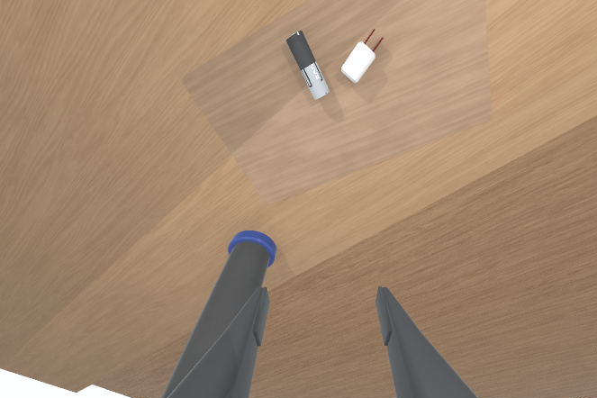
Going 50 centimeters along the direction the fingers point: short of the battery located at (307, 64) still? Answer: No
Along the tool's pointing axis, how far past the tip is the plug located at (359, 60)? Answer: About 9.9 inches.
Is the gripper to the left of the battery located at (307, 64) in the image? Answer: No
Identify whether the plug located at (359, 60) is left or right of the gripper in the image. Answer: The plug located at (359, 60)? right.
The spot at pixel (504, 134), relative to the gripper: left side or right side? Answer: From what I can see, right.
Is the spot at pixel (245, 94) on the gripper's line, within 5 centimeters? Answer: No
